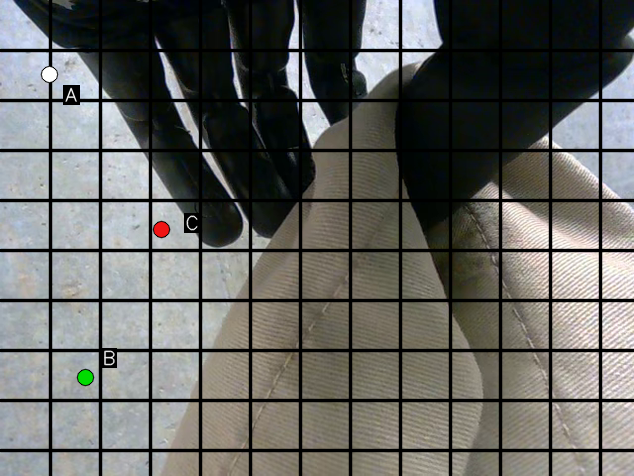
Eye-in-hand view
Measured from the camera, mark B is 61 centimeters away.
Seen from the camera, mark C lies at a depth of 68 centimeters.
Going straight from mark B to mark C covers 26 centimeters.
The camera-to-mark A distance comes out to 61 centimeters.
